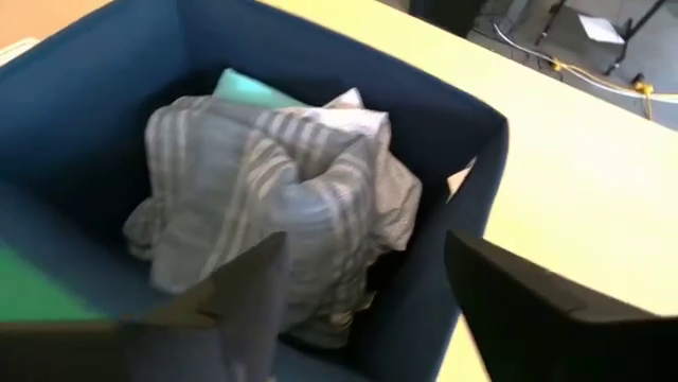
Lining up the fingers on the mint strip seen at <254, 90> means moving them eleven centimetres to the left and three centimetres up.
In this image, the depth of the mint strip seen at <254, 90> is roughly thirty-eight centimetres.
